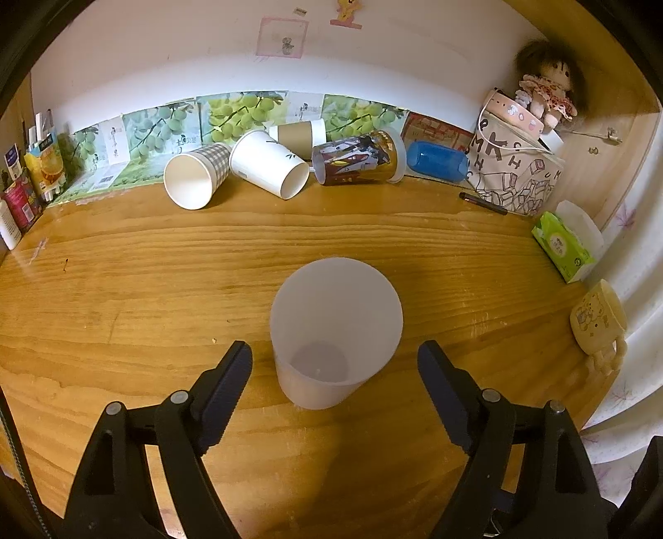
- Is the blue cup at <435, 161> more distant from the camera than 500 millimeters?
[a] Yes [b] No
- [b]
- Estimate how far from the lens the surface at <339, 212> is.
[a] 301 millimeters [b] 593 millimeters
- [a]
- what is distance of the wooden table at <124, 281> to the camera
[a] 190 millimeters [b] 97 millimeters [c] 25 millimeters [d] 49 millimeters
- [a]
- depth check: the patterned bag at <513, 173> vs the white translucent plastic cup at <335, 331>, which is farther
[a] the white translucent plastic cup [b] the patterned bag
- [b]
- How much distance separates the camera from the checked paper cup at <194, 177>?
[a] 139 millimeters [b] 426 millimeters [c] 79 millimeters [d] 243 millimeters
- [d]
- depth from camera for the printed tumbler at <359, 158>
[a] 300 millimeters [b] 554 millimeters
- [a]
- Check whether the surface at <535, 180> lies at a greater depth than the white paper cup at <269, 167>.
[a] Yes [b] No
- [a]
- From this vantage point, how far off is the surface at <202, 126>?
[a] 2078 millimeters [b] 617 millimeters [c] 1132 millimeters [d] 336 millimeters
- [d]
